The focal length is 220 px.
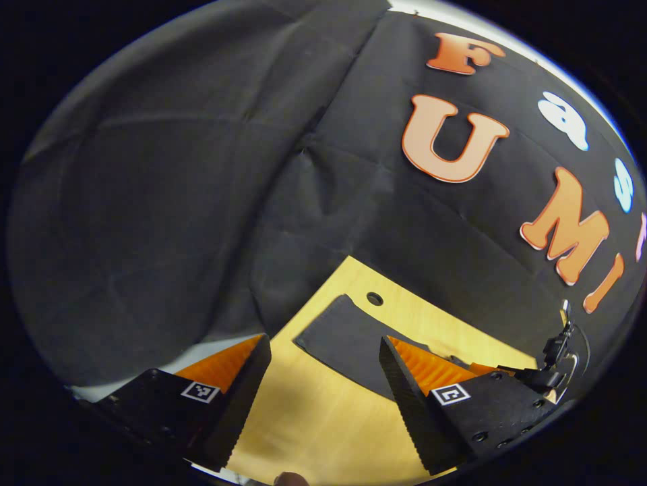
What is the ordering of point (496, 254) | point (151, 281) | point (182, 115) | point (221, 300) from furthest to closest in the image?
point (221, 300) → point (496, 254) → point (151, 281) → point (182, 115)

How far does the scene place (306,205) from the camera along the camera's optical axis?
30.46 inches

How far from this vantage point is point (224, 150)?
1.383ft

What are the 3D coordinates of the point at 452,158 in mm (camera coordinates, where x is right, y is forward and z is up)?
(397, 534, 301)

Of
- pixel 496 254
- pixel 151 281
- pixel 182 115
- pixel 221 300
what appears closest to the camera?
pixel 182 115

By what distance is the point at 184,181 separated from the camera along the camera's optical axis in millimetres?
389

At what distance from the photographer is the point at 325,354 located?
0.363 meters

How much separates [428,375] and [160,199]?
529 mm

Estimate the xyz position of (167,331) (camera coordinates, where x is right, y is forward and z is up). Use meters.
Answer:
(-0.535, 0.535, -0.335)

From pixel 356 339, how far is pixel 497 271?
0.533 metres

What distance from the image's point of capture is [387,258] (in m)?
0.766

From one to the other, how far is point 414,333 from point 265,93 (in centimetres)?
80.2

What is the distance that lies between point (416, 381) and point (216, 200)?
562mm

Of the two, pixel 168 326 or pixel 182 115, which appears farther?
pixel 168 326

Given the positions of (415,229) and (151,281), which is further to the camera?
(415,229)

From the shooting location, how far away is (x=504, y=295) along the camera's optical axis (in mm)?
536

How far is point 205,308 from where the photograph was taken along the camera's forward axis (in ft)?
2.219

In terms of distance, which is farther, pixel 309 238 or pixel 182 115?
pixel 309 238

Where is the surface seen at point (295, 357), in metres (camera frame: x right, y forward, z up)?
(-0.052, 0.340, -0.236)

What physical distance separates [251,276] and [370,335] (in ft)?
1.934

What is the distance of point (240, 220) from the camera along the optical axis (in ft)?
1.999

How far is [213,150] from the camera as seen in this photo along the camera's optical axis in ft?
1.318

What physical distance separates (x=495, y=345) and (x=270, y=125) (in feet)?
3.779
